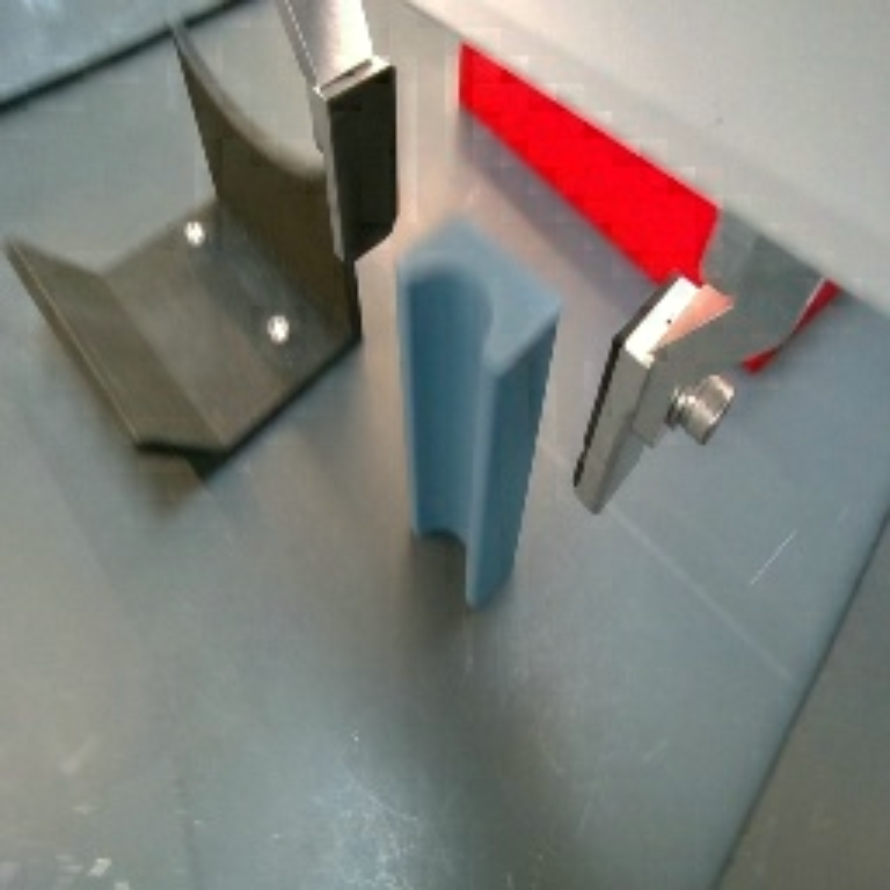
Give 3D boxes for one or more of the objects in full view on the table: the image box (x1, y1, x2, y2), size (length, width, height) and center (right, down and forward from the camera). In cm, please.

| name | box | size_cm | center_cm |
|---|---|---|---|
| blue plastic block | [400, 219, 560, 605] | [3.9, 2.4, 10.0] | [0.8, 0.2, 17.4] |

